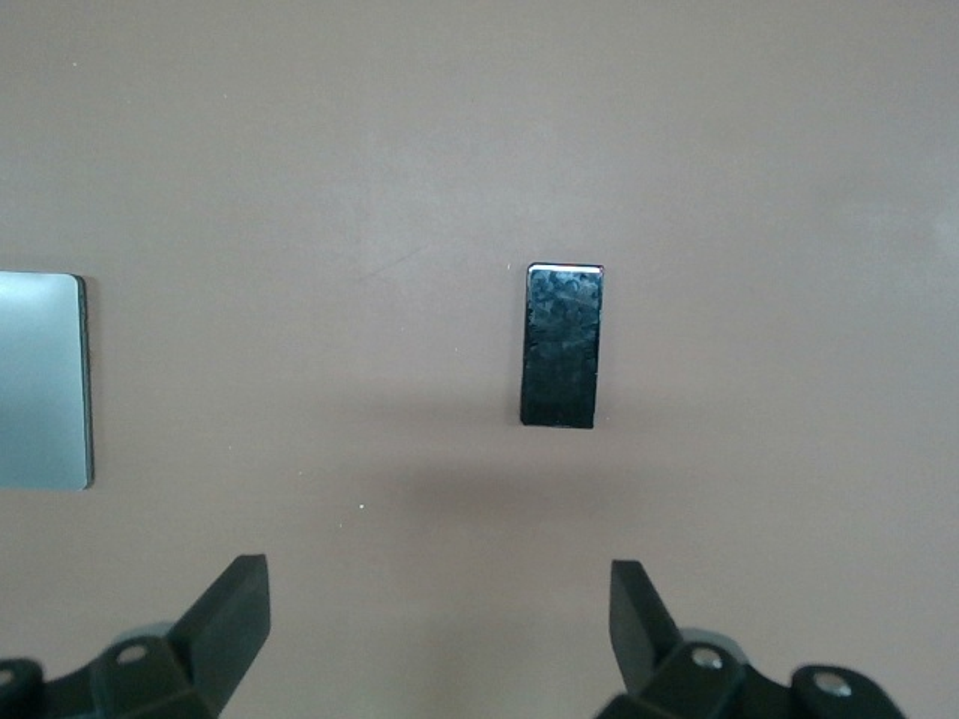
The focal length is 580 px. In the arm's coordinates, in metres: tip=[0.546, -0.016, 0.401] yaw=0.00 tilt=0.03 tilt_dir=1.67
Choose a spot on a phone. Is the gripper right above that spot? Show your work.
Phone: pixel (564, 292)
Where the gripper would land: (469, 387)
Offset right in the picture ~ 0.092 m
Offset up in the picture ~ 0.091 m
Picture right, in the arm's axes = (cos(yaw), sin(yaw)) = (cos(0.00), sin(0.00)) = (1.000, 0.000)
Picture up, in the arm's axes = (-sin(yaw), cos(yaw)) = (0.000, 1.000)
Move = offset right * picture right + offset up * picture up = 0.092 * (1.000, 0.000) + 0.091 * (0.000, 1.000) = (0.092, 0.091) m
Target = tip + move = (0.546, -0.016) + (0.092, 0.091) = (0.638, 0.075) m
Length of the move = sqrt(0.092**2 + 0.091**2) = 0.129 m
Lined up (within 0.02 m)? 0.129 >= 0.02, so no
